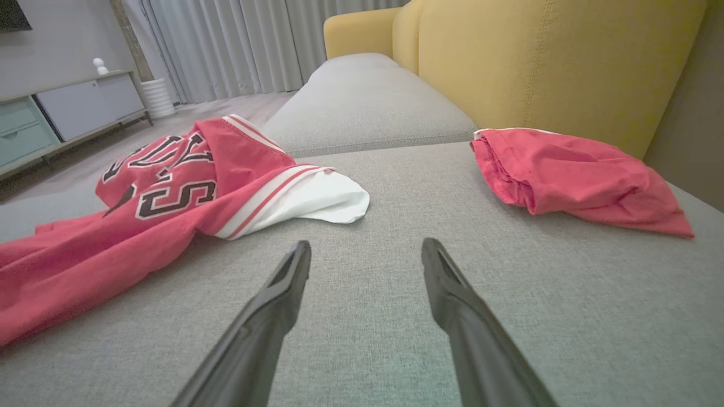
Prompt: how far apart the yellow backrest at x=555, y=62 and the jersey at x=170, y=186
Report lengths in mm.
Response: 602 millimeters.

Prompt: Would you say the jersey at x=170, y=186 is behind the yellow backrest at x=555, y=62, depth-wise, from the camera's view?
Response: No.

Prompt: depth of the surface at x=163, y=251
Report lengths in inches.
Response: 8.2 inches.

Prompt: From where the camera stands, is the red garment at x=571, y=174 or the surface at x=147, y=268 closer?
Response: The surface at x=147, y=268.

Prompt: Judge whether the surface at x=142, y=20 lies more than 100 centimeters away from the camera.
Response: Yes.

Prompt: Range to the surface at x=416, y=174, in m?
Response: 0.330 meters.

